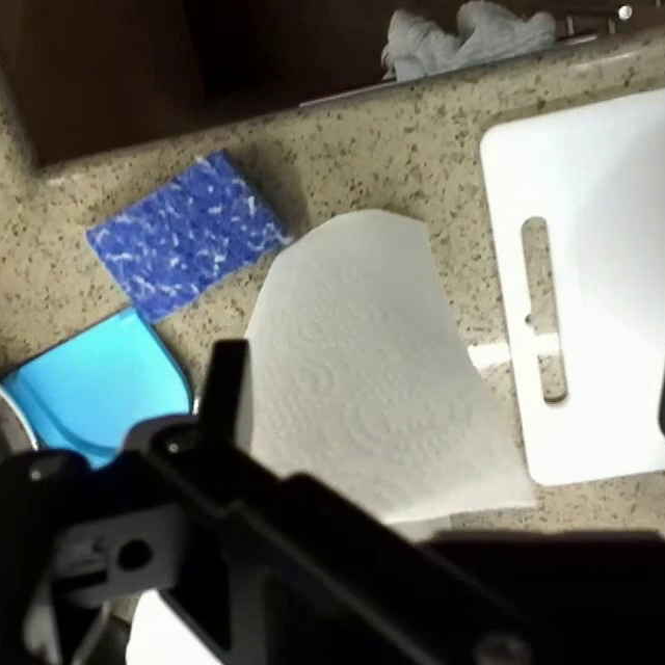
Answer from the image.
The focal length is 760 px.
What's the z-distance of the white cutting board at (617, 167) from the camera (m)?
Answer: 0.441 m
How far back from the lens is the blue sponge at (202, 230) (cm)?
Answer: 44.3 cm
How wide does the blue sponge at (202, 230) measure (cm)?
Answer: 6.4 cm
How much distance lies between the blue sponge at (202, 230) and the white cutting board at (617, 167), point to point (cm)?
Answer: 24.3 cm
